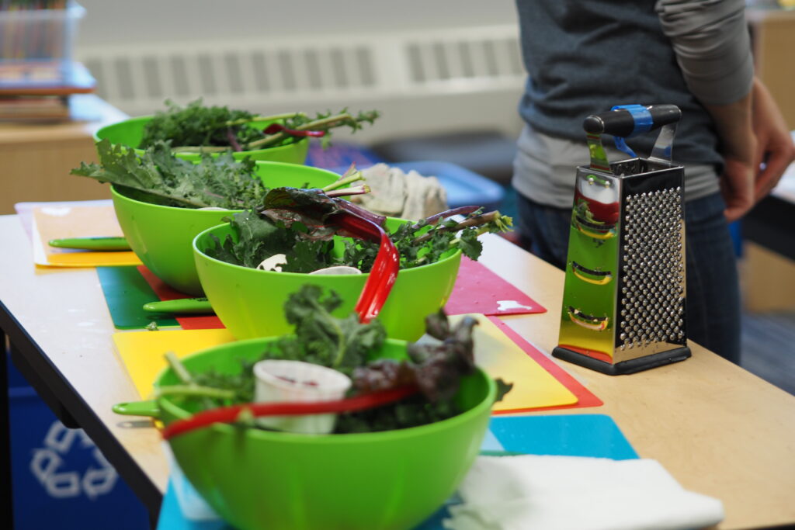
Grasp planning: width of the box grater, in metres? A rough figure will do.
0.1 m
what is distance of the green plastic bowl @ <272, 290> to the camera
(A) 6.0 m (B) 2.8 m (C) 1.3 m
C
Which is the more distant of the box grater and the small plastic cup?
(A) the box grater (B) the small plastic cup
A
